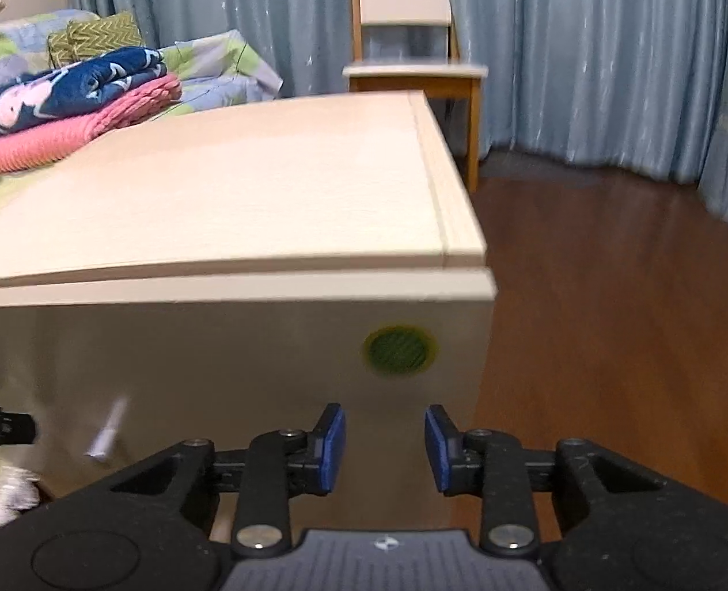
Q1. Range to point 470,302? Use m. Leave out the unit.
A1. 0.119

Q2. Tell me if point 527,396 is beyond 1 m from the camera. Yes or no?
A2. no

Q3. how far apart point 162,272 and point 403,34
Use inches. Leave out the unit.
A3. 62.0

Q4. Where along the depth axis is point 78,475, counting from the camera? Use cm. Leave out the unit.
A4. 19.5

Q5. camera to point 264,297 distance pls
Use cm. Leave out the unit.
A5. 12.3

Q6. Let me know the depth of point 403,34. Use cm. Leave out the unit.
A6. 137.8

